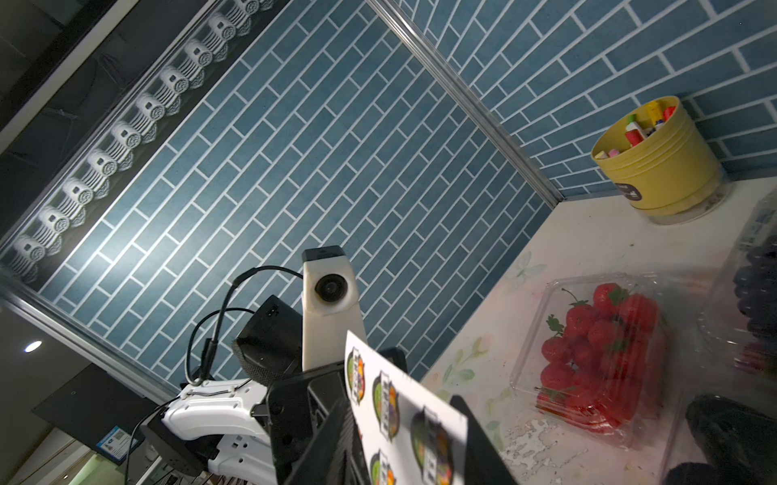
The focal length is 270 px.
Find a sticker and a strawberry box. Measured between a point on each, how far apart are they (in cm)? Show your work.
Sticker: pixel (114, 443), depth ≈ 67.7 cm
Strawberry box: pixel (589, 366), depth ≈ 35.1 cm
Difference across the image ≈ 99.4 cm
Depth difference = 67.7 - 35.1 = 32.6 cm
Straight-line distance = sqrt(difference across the image^2 + depth difference^2) = sqrt(99.4^2 + 32.6^2) = 104.6 cm
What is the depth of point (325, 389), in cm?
17.6
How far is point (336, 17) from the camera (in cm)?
68.4
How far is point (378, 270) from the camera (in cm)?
74.5
